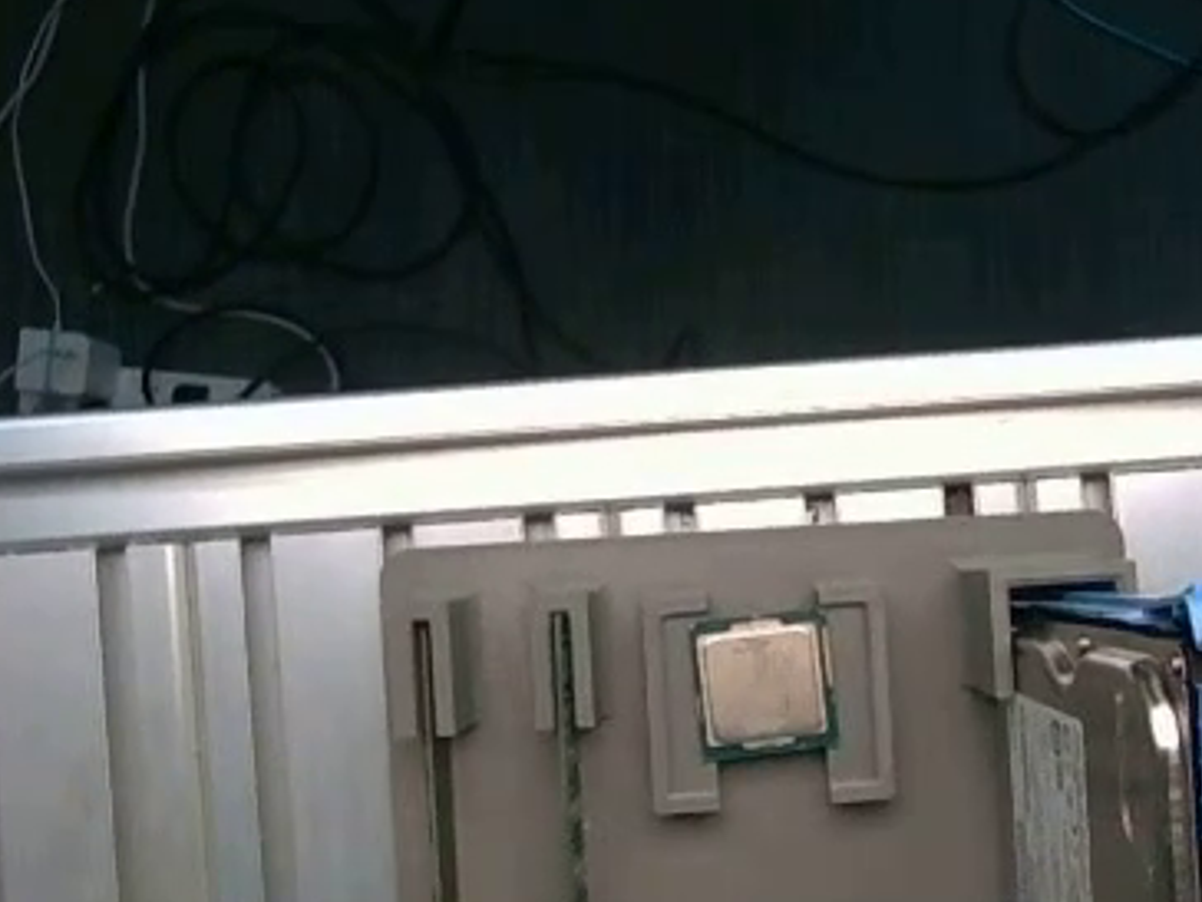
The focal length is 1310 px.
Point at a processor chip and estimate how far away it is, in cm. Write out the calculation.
Pixel: (767, 705)
Endpoints: (759, 620), (771, 755)
Size in the image = √((771 - 759)² + (755 - 620)²) = 136 px
Physical size ≈ 3.6 cm
Depth = focal length × physical size / size in the image = 1310 × 3.6 / 136 = 34.7 cm
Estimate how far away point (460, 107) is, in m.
1.190
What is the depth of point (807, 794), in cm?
36.2
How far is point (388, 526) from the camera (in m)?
0.368
